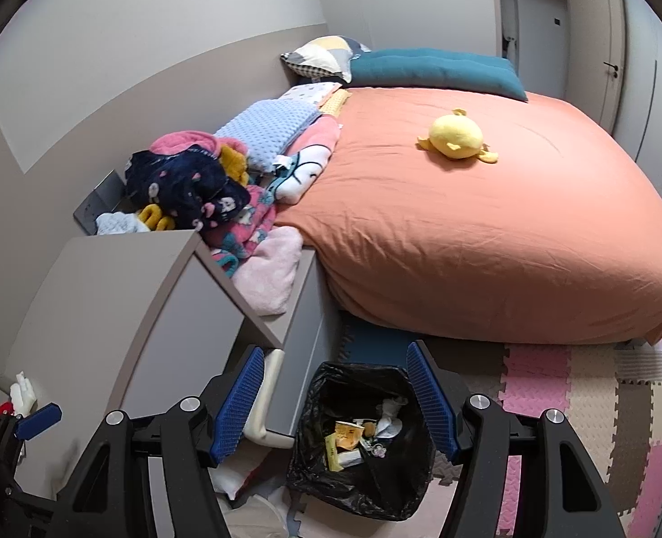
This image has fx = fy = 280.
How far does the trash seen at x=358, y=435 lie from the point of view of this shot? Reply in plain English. Roughly 72.4 centimeters.
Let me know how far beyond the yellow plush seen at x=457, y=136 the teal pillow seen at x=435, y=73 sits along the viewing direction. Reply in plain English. Just about 51.5 centimeters.
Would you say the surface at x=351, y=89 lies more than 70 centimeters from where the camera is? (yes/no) Yes.
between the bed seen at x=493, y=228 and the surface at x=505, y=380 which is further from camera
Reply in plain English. The surface at x=505, y=380 is further away.
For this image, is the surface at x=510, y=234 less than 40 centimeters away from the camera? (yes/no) No.
